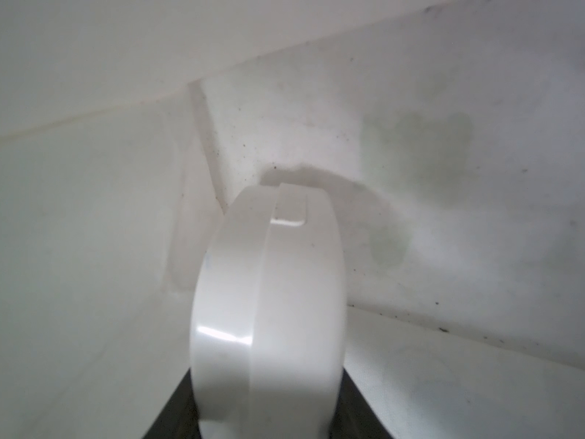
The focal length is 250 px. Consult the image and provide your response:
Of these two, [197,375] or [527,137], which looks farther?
[527,137]

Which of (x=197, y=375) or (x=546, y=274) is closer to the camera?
(x=197, y=375)

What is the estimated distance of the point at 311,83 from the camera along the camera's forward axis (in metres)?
0.10

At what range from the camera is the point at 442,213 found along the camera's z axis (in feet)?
0.36

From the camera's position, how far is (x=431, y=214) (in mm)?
112

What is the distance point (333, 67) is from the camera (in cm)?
10.0

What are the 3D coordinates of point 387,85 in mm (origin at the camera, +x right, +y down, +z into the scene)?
(36, -48, 98)

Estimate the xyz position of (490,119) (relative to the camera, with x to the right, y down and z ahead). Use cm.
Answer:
(7.0, -3.3, 9.4)

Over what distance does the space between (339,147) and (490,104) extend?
52mm

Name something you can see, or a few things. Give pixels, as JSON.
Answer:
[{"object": "alarm clock", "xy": [268, 304]}]

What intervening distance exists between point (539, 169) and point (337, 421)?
106 millimetres

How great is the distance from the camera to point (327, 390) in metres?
0.06

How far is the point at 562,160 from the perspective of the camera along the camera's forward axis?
93 mm

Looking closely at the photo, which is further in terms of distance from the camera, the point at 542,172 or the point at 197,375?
the point at 542,172

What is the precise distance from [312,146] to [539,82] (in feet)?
0.25

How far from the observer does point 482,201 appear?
0.344 feet

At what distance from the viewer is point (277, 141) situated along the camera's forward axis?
0.11 meters

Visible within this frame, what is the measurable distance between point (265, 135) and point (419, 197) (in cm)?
7.2
